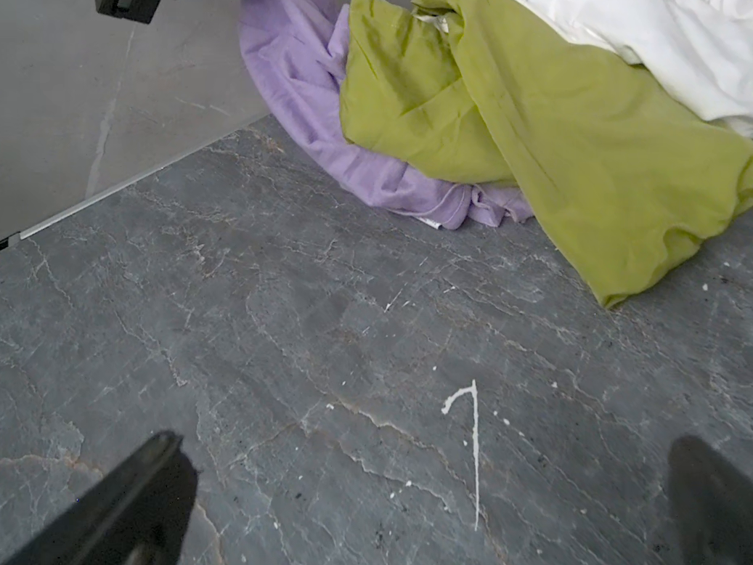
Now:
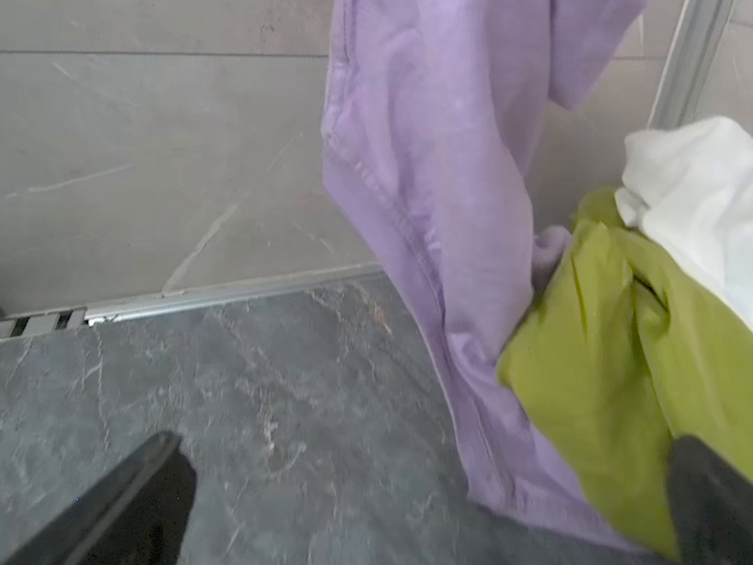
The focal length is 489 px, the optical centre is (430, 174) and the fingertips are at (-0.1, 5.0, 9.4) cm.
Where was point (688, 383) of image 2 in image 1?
[480, 65]
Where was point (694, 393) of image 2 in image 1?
[485, 71]
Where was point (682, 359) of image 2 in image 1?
[473, 50]
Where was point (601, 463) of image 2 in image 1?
[415, 146]
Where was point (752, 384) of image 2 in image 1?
[533, 57]
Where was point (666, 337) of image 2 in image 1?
[462, 39]
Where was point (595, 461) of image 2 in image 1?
[409, 147]
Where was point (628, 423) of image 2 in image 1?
[439, 112]
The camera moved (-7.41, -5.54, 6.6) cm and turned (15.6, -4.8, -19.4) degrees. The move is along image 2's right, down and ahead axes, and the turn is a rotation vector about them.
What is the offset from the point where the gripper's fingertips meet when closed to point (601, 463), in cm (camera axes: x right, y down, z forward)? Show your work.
Match in image 1: (415, 146)
Lens distortion: small, but non-square pixels can throw off triangulation
Depth by eye ≈ 24.7 cm
Right of the camera ≈ 8.7 cm
Down from the camera ≈ 13.7 cm
Offset = (right, down, depth) - fingertips = (8.7, 13.7, 24.7) - (-0.1, 5.0, 9.4) = (8.8, 8.7, 15.3) cm
Between the fingers? no
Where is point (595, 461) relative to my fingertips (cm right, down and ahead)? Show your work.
Match in image 1: (409, 147)
Lens distortion: small, but non-square pixels can throw off triangulation
Depth by eye ≈ 24.8 cm
Right of the camera ≈ 8.4 cm
Down from the camera ≈ 13.7 cm
Offset = (right, down, depth) - fingertips = (8.4, 13.7, 24.8) - (-0.1, 5.0, 9.4) = (8.5, 8.7, 15.4) cm
Between the fingers? no
